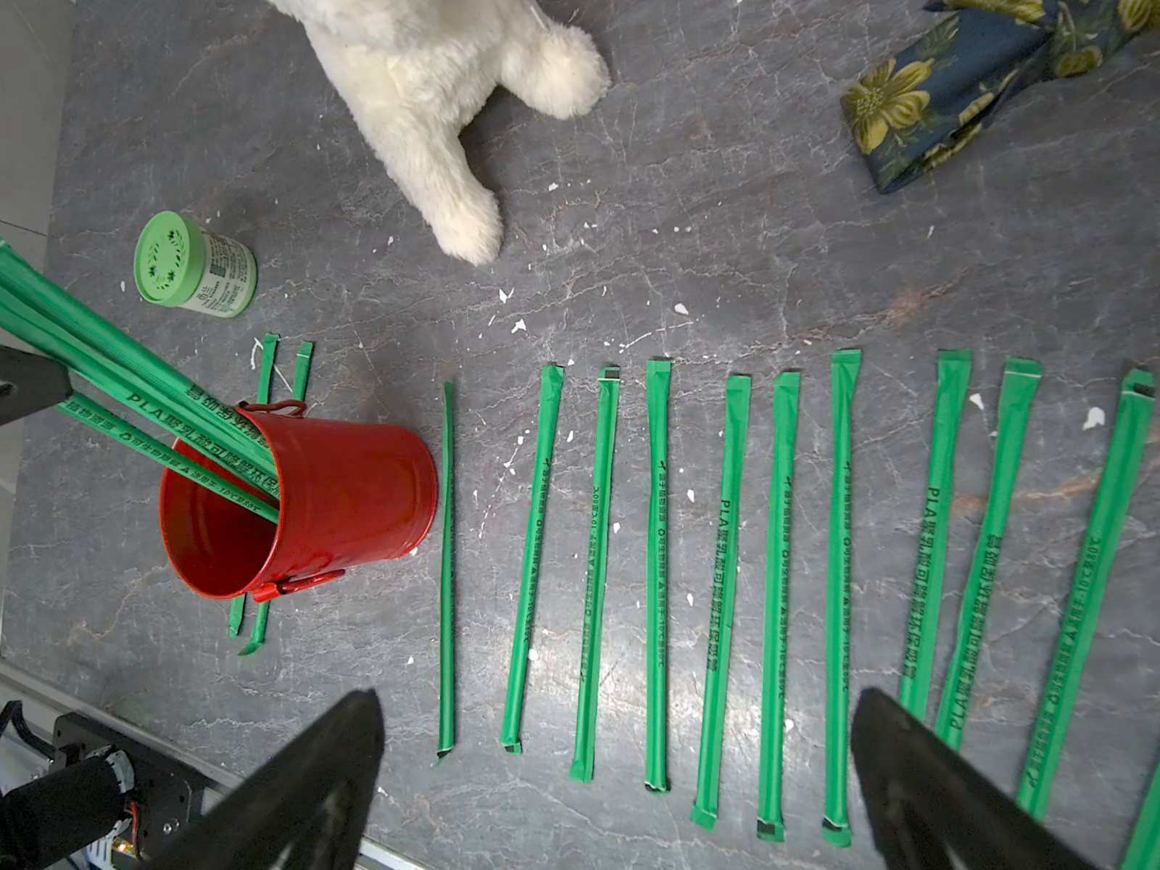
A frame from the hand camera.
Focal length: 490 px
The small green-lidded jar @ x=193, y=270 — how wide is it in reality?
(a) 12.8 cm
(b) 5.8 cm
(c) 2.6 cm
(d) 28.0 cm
b
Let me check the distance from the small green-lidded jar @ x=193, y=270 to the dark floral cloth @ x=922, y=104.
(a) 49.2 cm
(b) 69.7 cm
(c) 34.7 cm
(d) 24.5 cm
a
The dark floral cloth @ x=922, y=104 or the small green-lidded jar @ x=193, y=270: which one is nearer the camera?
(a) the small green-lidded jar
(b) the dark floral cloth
b
